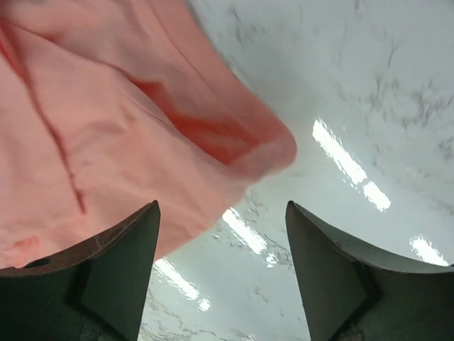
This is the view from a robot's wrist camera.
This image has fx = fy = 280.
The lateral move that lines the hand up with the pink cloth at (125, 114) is 7.3 centimeters to the left.
